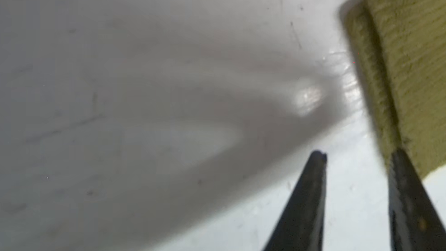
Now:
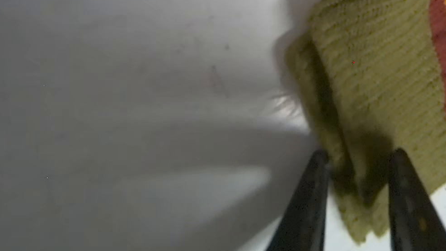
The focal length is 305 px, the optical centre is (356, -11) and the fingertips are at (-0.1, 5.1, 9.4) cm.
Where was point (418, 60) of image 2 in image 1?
out of view
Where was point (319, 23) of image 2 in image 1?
out of view
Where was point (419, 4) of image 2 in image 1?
out of view
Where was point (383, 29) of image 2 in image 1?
[424, 0]
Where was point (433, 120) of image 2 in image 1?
out of view
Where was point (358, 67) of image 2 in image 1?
[403, 31]
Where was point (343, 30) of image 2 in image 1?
[391, 0]
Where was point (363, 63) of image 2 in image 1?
[407, 29]
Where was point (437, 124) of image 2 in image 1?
out of view
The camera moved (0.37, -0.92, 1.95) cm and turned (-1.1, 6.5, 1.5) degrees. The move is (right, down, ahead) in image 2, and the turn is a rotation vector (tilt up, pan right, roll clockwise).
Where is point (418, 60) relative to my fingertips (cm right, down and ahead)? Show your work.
Same point in image 1: out of view, so can't triangulate
Depth by eye ≈ 10.1 cm
Right of the camera ≈ 2.0 cm
Down from the camera ≈ 2.2 cm
Offset = (right, down, depth) - fingertips = (2.0, 2.2, 10.1) - (-0.1, 5.1, 9.4) = (2.1, -2.9, 0.7) cm
Would closing now pinch that exact spot? no
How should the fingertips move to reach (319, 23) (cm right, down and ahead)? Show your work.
Same point in image 1: out of view, so can't triangulate
Depth by eye ≈ 8.2 cm
Right of the camera = (x - centre x) * depth / focal length = (319 - 356) * 8.2 / 305 = -1.0 cm
Down from the camera = (y - centre y) * depth / focal length = (23 - (-11)) * 8.2 / 305 = 0.9 cm
Offset = (right, down, depth) - fingertips = (-1.0, 0.9, 8.2) - (-0.1, 5.1, 9.4) = (-0.9, -4.2, -1.2) cm
Would closing now pinch that exact spot? no
